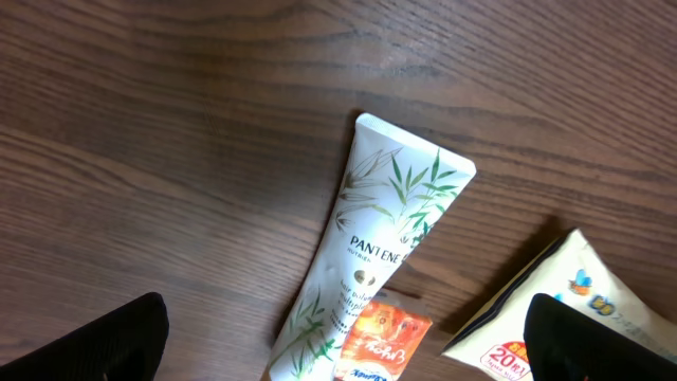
Does the white Pantene tube sit on the left-hand side of the gripper in this picture? (yes/no)

No.

Along the gripper's pointing direction, how far is the fingertip plane from the small orange packet? Roughly is fine. Tell me briefly.

About 4 inches along the axis.

Is the snack bag at (567, 274) at a distance of less than 10 inches from the tips of the gripper fingers? (yes/no)

Yes.

Lining up with the small orange packet — what's the left/right and up/down move for the gripper? Roughly is fine. Tell me briefly.

Go 1 inch right and 5 inches down.

Report the depth value at the white Pantene tube. Roughly is fine. Tell me briefly.

Close to 8 inches.

